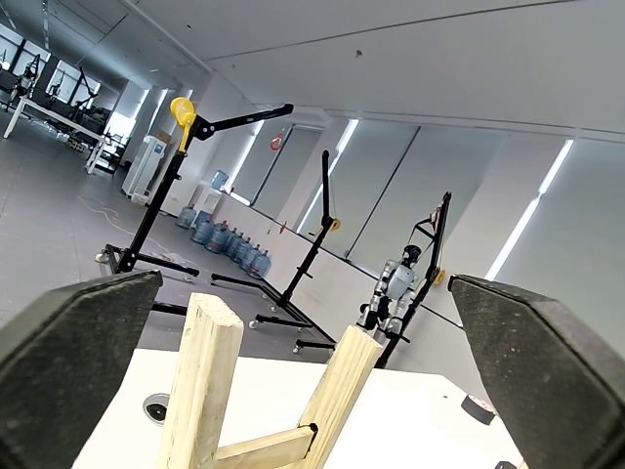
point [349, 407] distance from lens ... 7.5 in.
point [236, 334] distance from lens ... 4.7 in.
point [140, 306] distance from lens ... 3.4 in.
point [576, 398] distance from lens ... 2.0 in.
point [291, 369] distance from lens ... 26.2 in.
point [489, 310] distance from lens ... 3.0 in.
